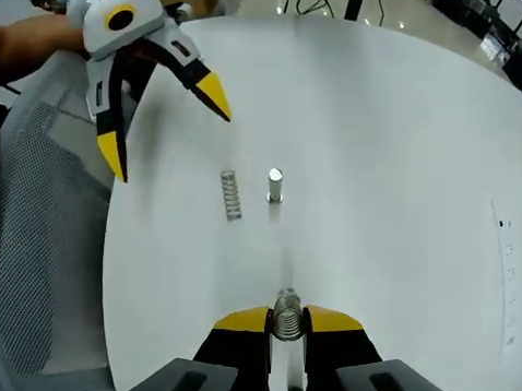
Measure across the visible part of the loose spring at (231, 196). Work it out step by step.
True span ≈ 5.6 cm
Edge pixels: (227, 170), (235, 220)
Span in the image = sqrt((235 - 227)^2 + (220 - 170)^2) = 51 px
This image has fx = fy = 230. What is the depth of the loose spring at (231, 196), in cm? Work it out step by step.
Distance = focal length * true span / span in the image = 230 * 5.6 / 51 = 25.3 cm
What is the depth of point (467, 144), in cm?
29.5
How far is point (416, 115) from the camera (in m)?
0.30
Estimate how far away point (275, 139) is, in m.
0.27
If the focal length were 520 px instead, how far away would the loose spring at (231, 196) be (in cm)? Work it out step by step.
Distance = focal length * true span / span in the image = 520 * 5.6 / 51 = 57.1 cm
